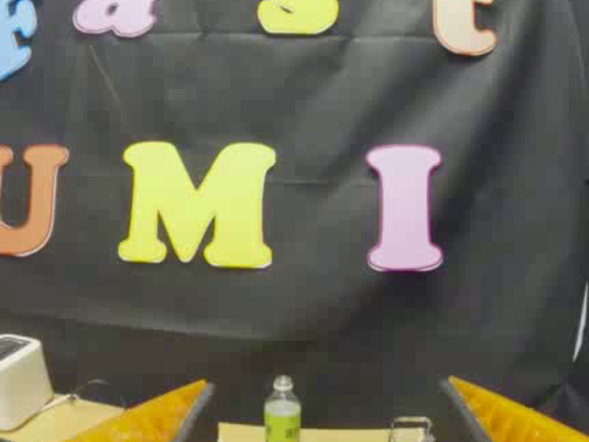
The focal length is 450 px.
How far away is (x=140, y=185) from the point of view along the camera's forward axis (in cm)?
90.8

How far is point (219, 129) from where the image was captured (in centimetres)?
89.1

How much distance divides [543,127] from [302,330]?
0.715m

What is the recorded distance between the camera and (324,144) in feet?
2.832

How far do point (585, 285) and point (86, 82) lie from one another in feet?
4.170

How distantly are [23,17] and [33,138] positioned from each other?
0.390 metres

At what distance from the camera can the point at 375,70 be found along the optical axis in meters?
0.843

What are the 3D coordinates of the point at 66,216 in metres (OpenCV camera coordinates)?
(-0.514, -0.010, 0.890)

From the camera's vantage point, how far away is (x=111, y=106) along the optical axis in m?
0.902

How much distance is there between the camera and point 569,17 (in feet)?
2.596

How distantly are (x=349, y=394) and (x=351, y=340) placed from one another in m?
0.149

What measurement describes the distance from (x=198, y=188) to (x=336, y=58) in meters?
0.425

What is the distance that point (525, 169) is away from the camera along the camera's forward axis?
827 mm

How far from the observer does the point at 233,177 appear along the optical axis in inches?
35.05

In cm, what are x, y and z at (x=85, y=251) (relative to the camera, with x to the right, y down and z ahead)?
(-47.0, 7.6, 90.2)

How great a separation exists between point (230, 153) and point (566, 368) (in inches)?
36.93

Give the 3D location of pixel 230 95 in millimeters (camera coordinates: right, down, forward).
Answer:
(-138, -301, 885)

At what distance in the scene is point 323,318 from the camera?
0.878 metres
